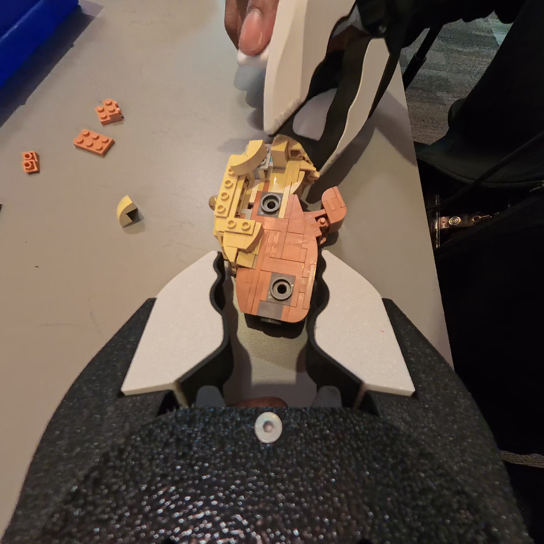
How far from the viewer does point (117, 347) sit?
0.230ft

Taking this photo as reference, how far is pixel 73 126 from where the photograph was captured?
183 millimetres

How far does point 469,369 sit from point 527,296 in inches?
3.87

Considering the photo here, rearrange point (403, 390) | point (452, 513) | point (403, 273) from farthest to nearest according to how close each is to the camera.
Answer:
point (403, 273) → point (403, 390) → point (452, 513)

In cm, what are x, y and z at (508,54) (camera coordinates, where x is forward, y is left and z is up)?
(18.8, -19.5, 18.0)

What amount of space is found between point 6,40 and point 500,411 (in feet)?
1.679

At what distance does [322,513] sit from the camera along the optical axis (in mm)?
38

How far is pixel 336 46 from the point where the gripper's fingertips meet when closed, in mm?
153

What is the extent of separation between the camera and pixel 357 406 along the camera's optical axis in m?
0.064

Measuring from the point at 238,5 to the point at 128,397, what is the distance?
8.60 inches

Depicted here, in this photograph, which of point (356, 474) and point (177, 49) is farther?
point (177, 49)

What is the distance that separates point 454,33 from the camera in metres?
1.738

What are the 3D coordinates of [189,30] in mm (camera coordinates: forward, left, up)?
(230, 83, 244)

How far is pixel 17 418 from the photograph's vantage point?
0.122 meters

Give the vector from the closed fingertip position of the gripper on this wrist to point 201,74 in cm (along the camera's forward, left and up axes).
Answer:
(7.0, 6.5, 17.3)

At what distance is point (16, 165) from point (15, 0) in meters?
0.122

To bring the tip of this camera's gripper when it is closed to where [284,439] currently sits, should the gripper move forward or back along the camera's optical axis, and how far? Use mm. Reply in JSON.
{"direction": "back", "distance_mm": 95}

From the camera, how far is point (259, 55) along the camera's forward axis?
120 millimetres

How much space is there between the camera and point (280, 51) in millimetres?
105

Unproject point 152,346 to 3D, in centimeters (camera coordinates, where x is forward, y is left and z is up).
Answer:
(7.1, 3.7, -2.3)

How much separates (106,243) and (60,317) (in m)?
0.052

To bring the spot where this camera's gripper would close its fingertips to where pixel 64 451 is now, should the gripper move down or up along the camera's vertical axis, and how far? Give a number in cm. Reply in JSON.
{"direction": "down", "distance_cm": 4.9}

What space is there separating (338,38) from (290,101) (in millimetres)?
90

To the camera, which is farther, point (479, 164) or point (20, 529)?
point (479, 164)

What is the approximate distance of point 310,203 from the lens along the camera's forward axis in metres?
0.179

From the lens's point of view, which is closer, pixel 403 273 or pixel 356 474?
pixel 356 474

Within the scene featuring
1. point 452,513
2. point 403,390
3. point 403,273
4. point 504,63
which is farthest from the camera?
point 504,63
